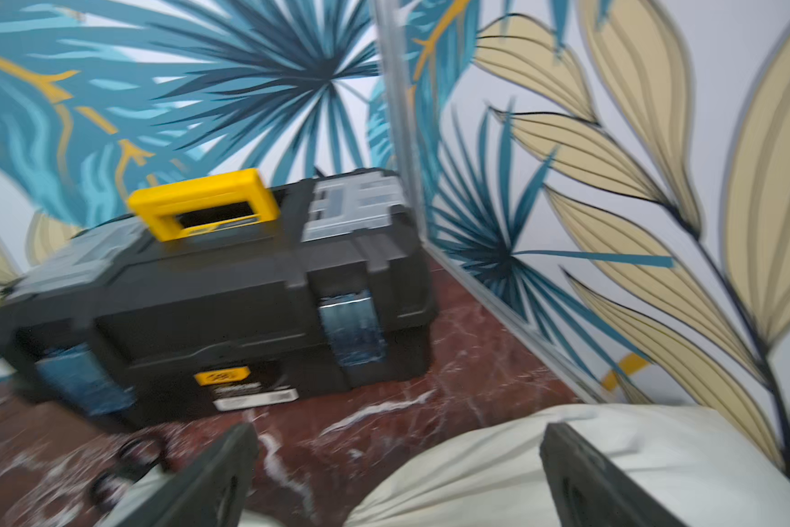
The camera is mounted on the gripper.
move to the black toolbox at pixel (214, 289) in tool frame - 6 inches to the left / 2 inches down / 6 inches forward
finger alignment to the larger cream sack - 2 inches to the right / 5 inches down
